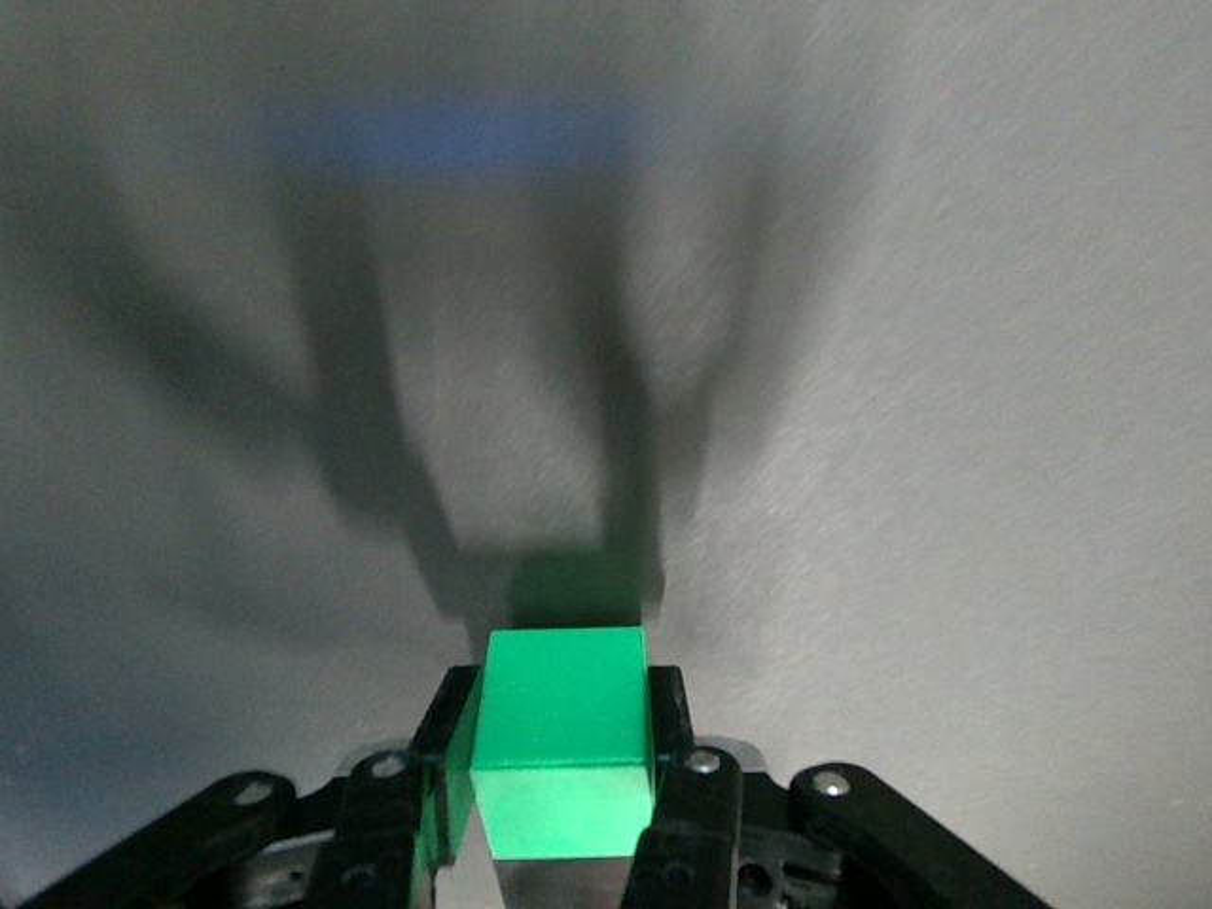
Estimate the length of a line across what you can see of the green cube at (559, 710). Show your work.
True size ~ 4.5 cm
Endpoints: (557, 631), (564, 856)
Apparent size = sqrt((564 - 557)**2 + (856 - 631)**2) = 225 px
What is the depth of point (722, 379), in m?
0.133
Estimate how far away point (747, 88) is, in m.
0.105
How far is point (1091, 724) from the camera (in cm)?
19.0
